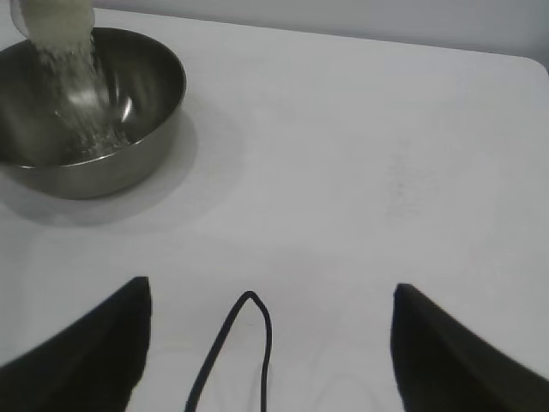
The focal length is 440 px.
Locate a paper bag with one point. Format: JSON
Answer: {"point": null}
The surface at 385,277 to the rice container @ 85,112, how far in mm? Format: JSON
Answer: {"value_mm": 359}
